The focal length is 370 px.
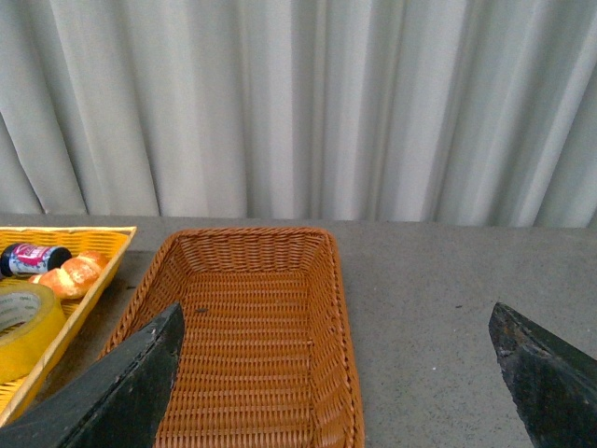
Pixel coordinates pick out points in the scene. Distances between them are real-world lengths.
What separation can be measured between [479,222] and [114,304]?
0.670 metres

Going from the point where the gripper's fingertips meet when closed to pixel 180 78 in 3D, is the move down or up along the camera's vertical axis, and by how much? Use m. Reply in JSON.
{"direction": "up", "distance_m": 0.265}

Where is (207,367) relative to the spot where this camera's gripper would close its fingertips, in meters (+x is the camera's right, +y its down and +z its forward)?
(-0.110, 0.132, 0.312)

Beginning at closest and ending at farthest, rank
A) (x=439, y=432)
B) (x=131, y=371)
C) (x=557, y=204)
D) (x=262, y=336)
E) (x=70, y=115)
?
(x=131, y=371) < (x=439, y=432) < (x=262, y=336) < (x=70, y=115) < (x=557, y=204)

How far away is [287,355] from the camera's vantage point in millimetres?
429

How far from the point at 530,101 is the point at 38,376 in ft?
2.590

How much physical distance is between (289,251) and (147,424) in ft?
1.578

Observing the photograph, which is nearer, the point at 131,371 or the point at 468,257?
the point at 131,371

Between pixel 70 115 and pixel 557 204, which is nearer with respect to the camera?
pixel 70 115

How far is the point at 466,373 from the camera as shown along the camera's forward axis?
1.384 feet

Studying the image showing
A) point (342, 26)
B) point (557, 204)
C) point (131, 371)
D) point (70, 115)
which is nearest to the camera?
point (131, 371)

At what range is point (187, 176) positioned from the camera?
696mm

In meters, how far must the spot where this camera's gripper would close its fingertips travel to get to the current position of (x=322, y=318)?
0.354

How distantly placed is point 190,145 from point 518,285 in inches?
23.03

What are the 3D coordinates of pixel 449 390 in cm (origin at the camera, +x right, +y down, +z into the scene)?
(16.4, 17.7, 40.2)

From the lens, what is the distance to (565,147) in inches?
26.02

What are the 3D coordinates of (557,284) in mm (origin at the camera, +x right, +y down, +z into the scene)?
(395, 85, 563)

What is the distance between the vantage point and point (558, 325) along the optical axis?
1.604 ft

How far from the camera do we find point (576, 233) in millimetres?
699

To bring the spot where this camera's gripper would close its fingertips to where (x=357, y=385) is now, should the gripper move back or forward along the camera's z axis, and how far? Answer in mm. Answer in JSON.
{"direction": "forward", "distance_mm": 239}

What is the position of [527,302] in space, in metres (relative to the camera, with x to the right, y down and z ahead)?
(0.327, 0.106, 0.527)

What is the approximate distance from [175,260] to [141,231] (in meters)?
0.202

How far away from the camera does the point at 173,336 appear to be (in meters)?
0.091

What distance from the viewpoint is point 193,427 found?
35.2 cm

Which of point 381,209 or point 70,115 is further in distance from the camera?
point 381,209

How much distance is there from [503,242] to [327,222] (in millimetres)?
324

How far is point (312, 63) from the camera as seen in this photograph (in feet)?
2.041
